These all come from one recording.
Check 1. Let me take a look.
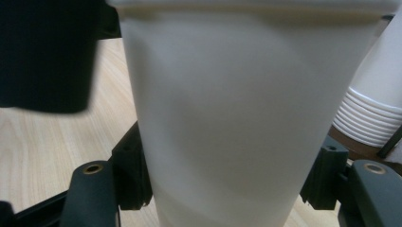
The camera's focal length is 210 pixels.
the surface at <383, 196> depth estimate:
5.2 cm
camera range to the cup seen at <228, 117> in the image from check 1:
4.3 cm
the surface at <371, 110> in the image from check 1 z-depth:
20.4 cm
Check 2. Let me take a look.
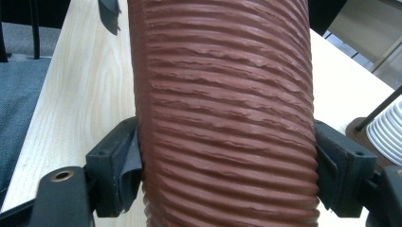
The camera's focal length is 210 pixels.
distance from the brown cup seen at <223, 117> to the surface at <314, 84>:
35.8 cm
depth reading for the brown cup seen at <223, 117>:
5.6 cm
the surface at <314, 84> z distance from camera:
35.5 cm
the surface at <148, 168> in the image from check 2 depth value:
6.5 cm
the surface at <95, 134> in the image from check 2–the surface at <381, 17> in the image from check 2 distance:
184.2 cm
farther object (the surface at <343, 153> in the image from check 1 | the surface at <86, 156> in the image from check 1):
The surface at <86, 156> in the image from check 1
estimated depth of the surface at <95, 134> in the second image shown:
19.0 cm
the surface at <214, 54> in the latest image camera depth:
5.7 cm
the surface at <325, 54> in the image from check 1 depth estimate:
3.7 cm
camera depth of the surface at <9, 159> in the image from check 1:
17.5 cm
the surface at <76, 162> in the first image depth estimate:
17.9 cm
